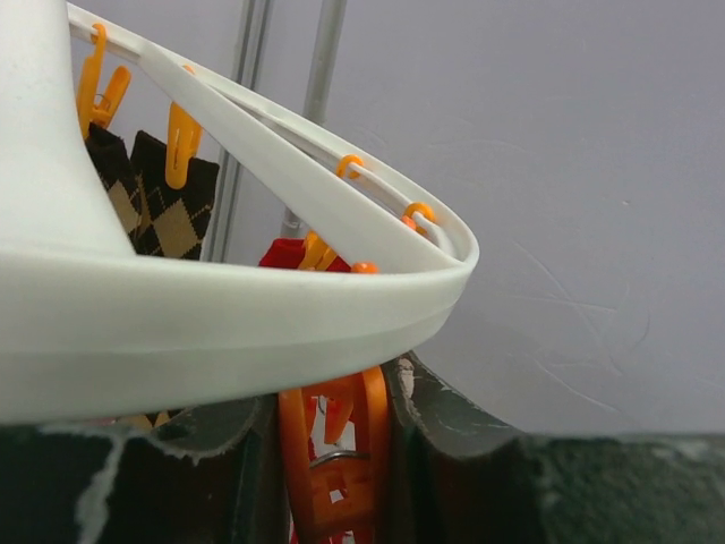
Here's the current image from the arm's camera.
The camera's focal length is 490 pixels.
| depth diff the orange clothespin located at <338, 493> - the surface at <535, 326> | -51.5 centimetres. |
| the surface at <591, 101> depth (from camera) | 52.5 centimetres. |
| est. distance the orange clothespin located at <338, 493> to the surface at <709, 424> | 61.2 centimetres. |
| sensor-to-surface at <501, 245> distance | 61.1 centimetres. |
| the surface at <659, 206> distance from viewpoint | 52.2 centimetres. |
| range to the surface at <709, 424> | 55.6 centimetres. |
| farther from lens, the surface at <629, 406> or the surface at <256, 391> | The surface at <629, 406>. |
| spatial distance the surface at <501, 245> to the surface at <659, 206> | 17.0 centimetres. |
